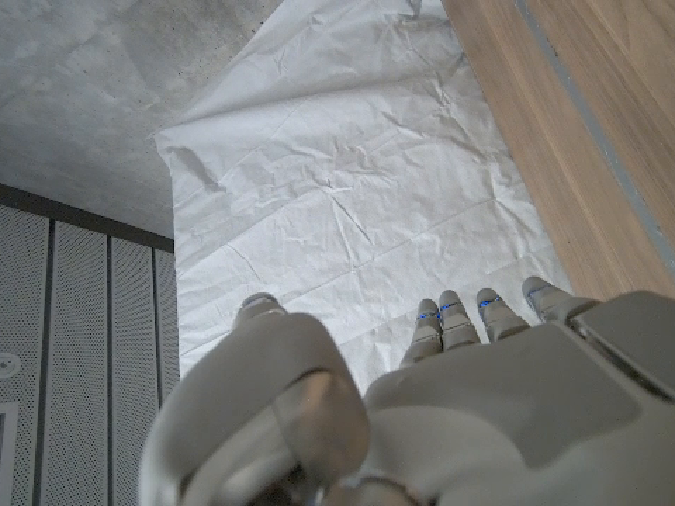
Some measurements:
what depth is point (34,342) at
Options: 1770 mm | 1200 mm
1200 mm
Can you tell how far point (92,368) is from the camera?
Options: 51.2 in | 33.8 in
51.2 in
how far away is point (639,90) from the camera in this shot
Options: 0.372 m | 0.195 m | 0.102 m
0.195 m
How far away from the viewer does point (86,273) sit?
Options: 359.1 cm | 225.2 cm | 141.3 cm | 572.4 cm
141.3 cm
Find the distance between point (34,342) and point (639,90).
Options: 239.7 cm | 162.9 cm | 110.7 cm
162.9 cm
